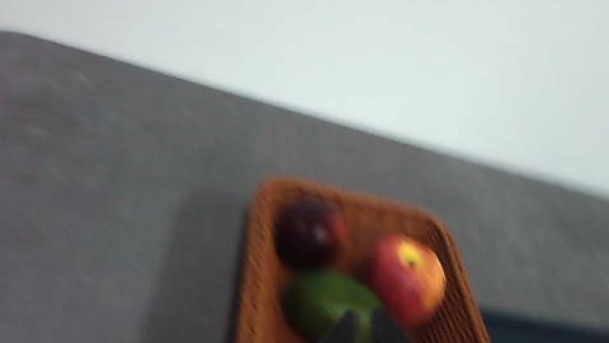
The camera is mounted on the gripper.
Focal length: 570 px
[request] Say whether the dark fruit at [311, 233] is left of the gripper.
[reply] yes
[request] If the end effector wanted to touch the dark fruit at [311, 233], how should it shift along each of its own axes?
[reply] left 4.8 centimeters, then down 13.6 centimeters, then forward 33.9 centimeters
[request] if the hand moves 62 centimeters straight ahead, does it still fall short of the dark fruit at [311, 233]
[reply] no
